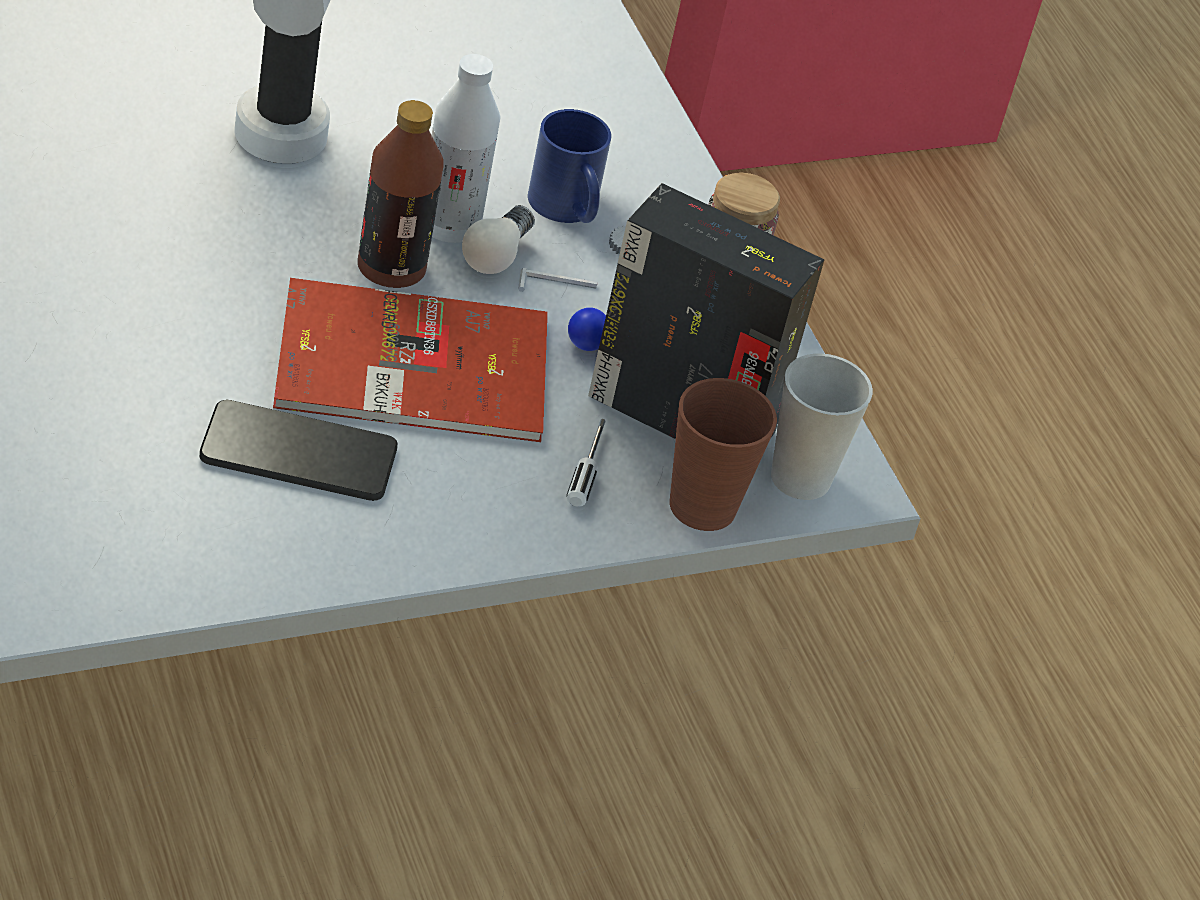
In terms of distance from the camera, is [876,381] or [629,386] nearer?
[629,386]

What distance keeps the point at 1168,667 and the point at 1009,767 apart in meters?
0.28

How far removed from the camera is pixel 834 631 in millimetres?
3486

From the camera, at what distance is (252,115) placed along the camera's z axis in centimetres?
276.5

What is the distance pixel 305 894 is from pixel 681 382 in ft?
2.74

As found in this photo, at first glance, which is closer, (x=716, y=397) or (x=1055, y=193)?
(x=716, y=397)

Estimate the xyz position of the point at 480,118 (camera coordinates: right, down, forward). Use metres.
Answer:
(-0.106, -0.294, 2.646)

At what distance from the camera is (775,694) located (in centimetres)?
340.0

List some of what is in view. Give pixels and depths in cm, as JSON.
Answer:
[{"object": "phone", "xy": [299, 450], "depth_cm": 249.9}, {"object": "hex key", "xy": [552, 278], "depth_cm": 271.7}]

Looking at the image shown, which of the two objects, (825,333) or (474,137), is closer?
(474,137)

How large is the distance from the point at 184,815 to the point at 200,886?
0.09 m

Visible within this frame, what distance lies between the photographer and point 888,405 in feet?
12.42

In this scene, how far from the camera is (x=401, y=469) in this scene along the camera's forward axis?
8.250 feet

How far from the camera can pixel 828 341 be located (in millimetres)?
3856

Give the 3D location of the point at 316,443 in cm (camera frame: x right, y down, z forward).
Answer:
(-23.9, -0.5, 250.8)

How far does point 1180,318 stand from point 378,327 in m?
1.70

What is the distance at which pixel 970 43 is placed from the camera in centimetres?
406.1

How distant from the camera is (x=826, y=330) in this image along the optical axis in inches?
152.41
